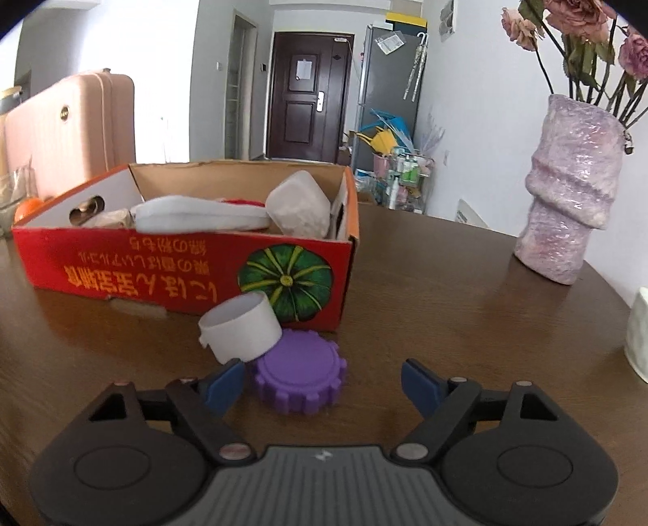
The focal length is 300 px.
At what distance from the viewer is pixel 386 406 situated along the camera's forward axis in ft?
0.53

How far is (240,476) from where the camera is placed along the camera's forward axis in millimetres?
47

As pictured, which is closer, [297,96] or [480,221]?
[480,221]

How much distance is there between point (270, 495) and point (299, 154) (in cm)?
481.1

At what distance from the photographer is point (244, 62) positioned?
9.598 ft

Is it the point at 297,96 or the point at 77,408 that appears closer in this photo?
the point at 77,408

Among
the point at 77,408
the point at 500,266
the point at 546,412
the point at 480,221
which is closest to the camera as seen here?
the point at 546,412

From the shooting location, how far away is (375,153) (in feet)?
7.88

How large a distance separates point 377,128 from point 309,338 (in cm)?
259.4

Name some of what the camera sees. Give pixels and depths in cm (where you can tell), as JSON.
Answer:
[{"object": "red box", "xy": [190, 271], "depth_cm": 18.2}, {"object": "white ring", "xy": [241, 329]}, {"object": "purple cap", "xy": [299, 380], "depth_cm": 15.2}, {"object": "worktop", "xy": [465, 307], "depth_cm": 25.2}]

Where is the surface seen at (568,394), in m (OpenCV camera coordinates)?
(0.190, 0.080, 0.167)

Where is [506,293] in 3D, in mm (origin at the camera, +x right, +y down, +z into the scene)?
(194, 1, 282)

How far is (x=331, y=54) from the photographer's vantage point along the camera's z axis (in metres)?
3.35

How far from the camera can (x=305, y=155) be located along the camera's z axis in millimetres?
4328

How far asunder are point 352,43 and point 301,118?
145.1 centimetres

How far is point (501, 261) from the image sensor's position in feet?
1.14

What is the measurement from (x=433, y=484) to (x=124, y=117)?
58.9 cm

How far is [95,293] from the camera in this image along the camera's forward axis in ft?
0.66
